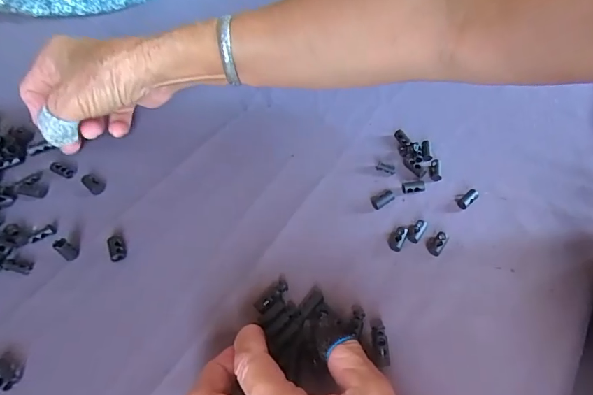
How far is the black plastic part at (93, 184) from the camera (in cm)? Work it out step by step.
Opposite edges: (83, 175), (101, 193)
True size ≈ 2.1 cm
Apparent size = √((101 − 83)² + (193 − 175)²) = 25 px
Focal length ≈ 400 px
Distance = focal length × true size / apparent size = 400 × 2.1 / 25 = 33.6 cm
